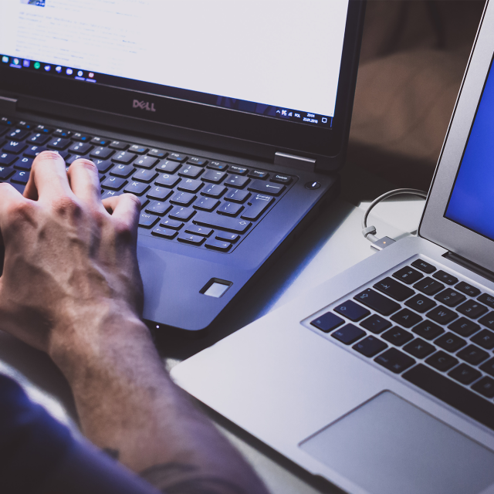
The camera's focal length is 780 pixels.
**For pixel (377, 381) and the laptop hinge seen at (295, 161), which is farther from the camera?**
The laptop hinge seen at (295, 161).

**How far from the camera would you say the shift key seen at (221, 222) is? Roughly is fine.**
~0.60 meters.

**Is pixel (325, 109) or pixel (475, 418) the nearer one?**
Pixel (475, 418).

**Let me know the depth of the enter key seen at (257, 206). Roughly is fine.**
~0.62 meters.

